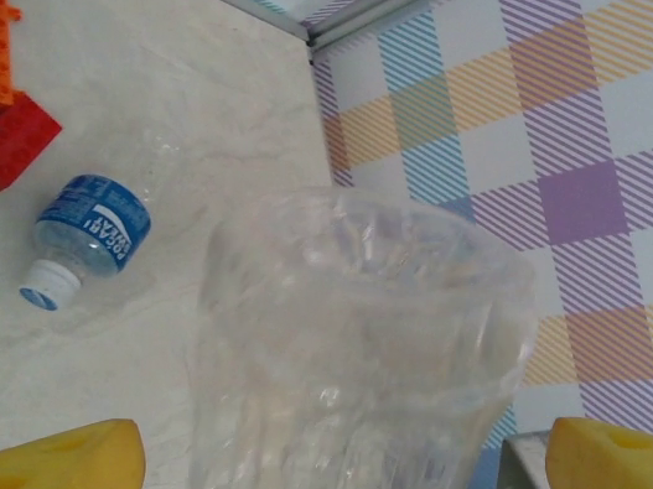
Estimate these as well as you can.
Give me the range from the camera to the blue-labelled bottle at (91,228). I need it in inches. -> approximately 12.6in
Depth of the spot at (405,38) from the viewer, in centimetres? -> approximately 70.3cm
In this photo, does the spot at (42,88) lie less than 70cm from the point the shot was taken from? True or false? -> true
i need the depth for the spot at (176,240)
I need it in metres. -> approximately 0.450m
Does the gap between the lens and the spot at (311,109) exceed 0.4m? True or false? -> true
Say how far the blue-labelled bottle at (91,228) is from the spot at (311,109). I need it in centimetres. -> approximately 42.2cm
